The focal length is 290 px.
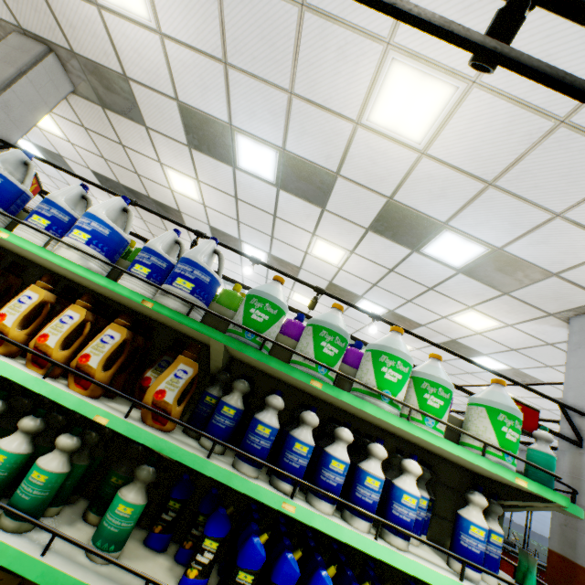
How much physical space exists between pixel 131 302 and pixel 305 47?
3.14m

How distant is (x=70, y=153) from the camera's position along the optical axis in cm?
749

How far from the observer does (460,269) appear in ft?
16.8

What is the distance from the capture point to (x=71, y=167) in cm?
827

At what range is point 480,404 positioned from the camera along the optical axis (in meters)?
1.93

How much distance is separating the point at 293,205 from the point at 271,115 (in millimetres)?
1732

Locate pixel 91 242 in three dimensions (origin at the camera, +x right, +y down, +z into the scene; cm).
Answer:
(-123, -31, 179)

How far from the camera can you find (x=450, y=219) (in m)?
4.25

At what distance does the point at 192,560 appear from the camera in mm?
1471

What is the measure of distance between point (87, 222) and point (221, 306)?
1.01m

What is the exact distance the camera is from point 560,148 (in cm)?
290

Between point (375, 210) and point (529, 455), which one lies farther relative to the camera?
point (375, 210)

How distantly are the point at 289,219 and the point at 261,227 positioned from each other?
0.97 m

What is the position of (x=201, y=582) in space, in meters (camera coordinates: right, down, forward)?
(-0.45, 1.43, 1.44)

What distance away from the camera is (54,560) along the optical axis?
1.27 meters

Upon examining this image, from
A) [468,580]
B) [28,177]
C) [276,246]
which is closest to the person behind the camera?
[468,580]

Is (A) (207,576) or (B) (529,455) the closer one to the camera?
(A) (207,576)

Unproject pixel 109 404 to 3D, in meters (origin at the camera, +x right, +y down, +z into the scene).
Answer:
(-1.00, 0.61, 1.59)

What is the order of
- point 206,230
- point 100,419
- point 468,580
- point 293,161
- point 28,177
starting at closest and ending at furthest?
point 100,419, point 468,580, point 28,177, point 293,161, point 206,230

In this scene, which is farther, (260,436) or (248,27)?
(248,27)

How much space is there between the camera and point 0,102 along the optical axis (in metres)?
4.28

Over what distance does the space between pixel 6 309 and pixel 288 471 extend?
5.78ft

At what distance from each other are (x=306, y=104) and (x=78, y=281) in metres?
3.22
